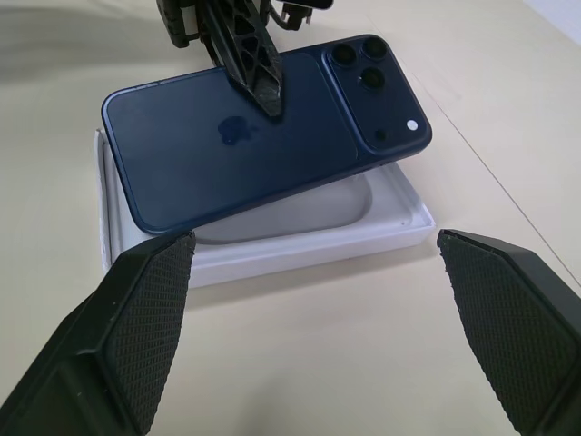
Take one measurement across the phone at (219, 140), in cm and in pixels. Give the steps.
Real span ≈ 14.7 cm
Endpoints: (118, 171), (407, 83)
Apparent span = sqrt((407 - 118)^2 + (171 - 83)^2) = 302 px
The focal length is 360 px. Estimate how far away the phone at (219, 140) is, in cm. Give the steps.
Depth = focal length * real span / apparent span = 360 * 14.7 / 302 = 17.5 cm
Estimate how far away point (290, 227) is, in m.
0.19
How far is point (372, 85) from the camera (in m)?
0.18
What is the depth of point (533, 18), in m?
0.49
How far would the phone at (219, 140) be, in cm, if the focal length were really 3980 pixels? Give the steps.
Depth = focal length * real span / apparent span = 3980 * 14.7 / 302 = 193.7 cm
